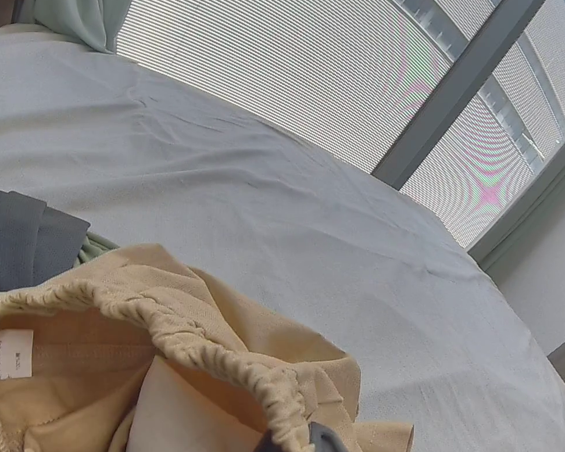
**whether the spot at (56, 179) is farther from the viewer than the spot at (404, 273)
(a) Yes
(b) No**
(b)

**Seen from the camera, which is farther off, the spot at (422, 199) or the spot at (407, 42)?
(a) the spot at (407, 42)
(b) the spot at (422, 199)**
(b)

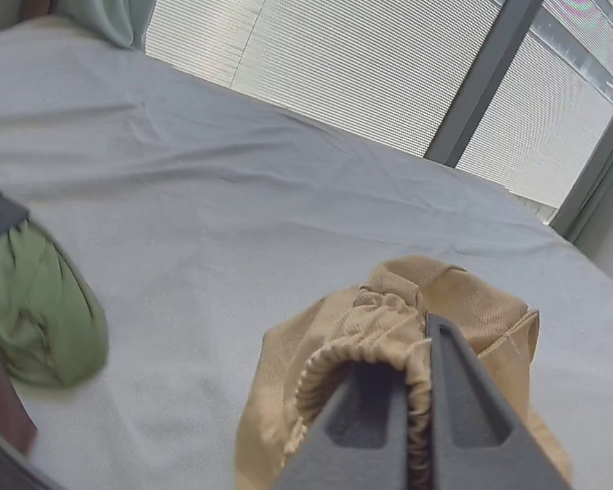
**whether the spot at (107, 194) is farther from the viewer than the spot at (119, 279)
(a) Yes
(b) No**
(a)

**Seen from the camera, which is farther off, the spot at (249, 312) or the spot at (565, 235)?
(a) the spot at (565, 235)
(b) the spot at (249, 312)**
(a)

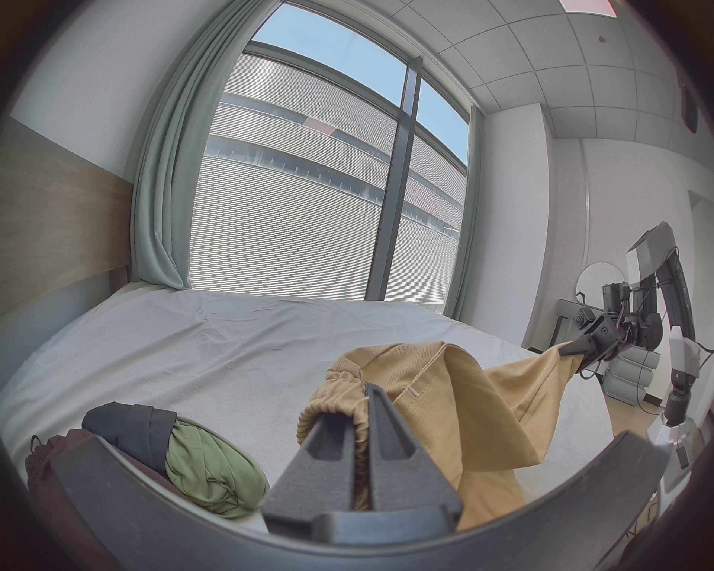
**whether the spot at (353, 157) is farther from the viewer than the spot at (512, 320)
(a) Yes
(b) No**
(b)

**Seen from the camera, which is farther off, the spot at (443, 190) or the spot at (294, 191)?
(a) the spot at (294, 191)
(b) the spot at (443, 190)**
(b)

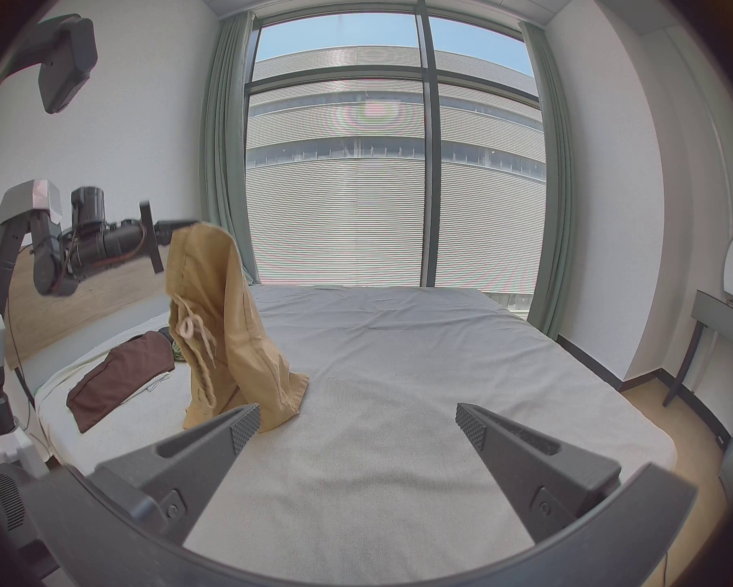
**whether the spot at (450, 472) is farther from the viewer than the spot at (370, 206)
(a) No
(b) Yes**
(a)

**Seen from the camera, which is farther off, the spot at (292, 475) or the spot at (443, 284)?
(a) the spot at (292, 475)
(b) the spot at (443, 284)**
(b)

